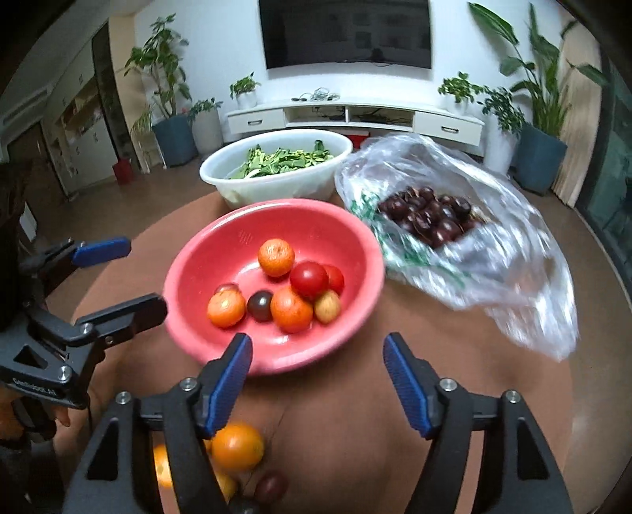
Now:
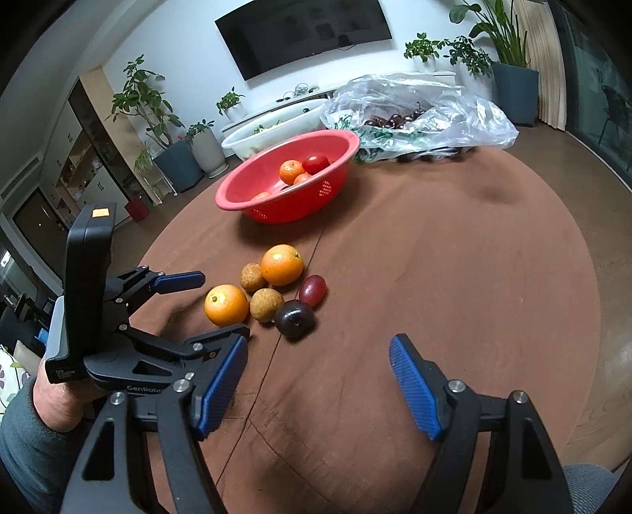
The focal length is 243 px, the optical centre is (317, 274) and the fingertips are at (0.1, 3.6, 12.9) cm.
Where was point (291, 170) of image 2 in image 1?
[274, 260]
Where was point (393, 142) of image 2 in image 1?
[427, 277]
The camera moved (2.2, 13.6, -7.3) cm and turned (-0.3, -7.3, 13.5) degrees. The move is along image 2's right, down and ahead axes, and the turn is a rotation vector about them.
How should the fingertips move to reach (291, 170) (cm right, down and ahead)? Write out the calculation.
In image 1: (274, 260)
Lens distortion: too large to triangulate
Depth by eye ≈ 31.6 cm
Right of the camera ≈ -3.5 cm
Down from the camera ≈ -14.6 cm
From the fingertips = (right, down, depth) - fingertips = (-3.5, -14.6, 31.6) - (0.1, 3.6, 12.9) = (-3.6, -18.2, 18.7) cm
Is that point where the fingertips would close? no
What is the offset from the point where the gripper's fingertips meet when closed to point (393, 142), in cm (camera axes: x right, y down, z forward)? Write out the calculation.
In image 1: (427, 277)
Lens distortion: too large to triangulate
Depth by eye ≈ 25.3 cm
Right of the camera ≈ 9.3 cm
Down from the camera ≈ -16.0 cm
From the fingertips = (right, down, depth) - fingertips = (9.3, -16.0, 25.3) - (0.1, 3.6, 12.9) = (9.2, -19.6, 12.4) cm
Is that point where the fingertips would close? no
